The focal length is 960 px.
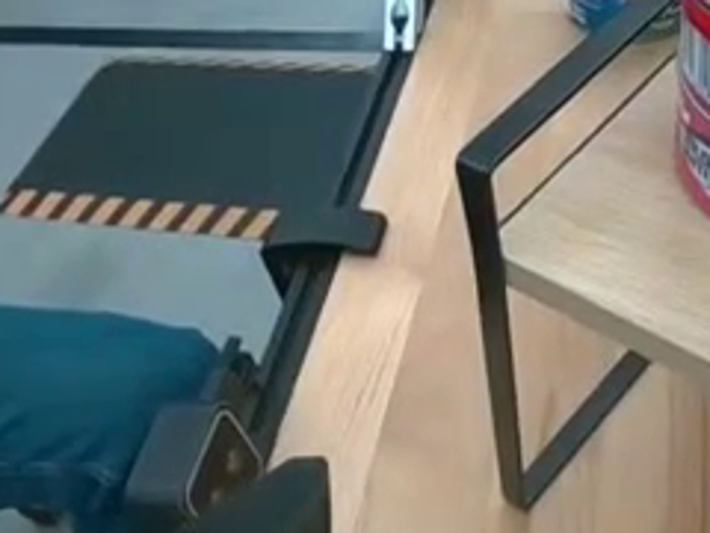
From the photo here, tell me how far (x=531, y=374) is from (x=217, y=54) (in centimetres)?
183.3

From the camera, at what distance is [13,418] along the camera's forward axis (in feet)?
1.845

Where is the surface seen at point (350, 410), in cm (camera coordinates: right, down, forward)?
(-0.1, 6.3, 41.5)

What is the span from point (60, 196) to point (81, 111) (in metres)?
0.264

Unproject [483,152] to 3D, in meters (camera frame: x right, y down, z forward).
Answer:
(0.033, -0.028, 0.241)

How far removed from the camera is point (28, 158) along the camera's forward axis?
2.000m

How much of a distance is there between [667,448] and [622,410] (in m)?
0.025

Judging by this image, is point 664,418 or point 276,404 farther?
point 276,404

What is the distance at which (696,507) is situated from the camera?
348 mm

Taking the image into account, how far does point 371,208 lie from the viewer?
1.636 feet

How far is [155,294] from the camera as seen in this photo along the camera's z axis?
5.451ft

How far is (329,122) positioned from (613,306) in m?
1.661

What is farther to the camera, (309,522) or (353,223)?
(353,223)

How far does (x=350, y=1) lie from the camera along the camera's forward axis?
2.136 metres

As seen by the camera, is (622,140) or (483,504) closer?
(622,140)

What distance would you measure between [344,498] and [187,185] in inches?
59.81

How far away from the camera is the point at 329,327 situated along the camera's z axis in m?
0.450

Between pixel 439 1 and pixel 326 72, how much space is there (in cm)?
140.2

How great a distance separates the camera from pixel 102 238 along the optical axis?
5.886ft

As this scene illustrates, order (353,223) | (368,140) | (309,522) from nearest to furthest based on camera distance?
1. (309,522)
2. (353,223)
3. (368,140)

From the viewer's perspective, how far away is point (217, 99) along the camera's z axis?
79.91 inches

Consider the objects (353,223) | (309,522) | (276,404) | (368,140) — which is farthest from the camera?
(368,140)

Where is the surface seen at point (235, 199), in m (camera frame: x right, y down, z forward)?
(-0.212, -0.118, 1.796)
